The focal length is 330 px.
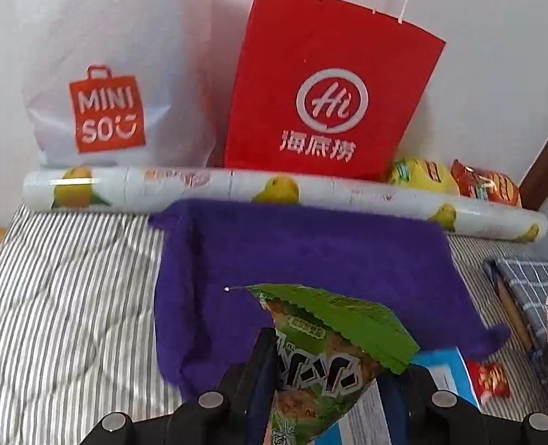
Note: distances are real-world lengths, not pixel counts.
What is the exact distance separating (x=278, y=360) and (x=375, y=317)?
35 mm

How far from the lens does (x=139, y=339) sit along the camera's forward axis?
10.81 inches

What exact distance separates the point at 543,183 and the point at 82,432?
0.92 meters

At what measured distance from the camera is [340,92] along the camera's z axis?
35.5cm

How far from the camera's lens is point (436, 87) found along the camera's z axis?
477mm

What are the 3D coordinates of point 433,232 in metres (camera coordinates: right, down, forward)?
(0.216, 0.011, 0.413)

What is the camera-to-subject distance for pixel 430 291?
37.0cm

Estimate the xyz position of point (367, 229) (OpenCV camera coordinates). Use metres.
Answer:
(0.121, 0.008, 0.413)

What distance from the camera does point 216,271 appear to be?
341 millimetres

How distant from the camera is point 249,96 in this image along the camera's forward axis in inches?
13.97

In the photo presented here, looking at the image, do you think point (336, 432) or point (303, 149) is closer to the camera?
point (336, 432)

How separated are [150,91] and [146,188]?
107mm

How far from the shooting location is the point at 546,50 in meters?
0.41

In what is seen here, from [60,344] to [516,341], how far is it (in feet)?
1.79

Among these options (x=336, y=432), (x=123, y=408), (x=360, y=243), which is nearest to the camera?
(x=336, y=432)

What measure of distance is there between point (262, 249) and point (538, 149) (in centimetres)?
67.7

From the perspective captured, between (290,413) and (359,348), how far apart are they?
0.04 m

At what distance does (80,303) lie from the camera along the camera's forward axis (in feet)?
0.94

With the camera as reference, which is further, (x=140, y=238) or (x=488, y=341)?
(x=140, y=238)

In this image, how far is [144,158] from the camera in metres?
0.35

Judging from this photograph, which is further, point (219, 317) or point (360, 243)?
point (360, 243)

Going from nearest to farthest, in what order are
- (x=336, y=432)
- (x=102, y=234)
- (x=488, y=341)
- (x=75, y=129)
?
(x=336, y=432)
(x=488, y=341)
(x=75, y=129)
(x=102, y=234)

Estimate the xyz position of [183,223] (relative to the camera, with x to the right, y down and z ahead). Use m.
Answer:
(-0.096, 0.000, 0.339)
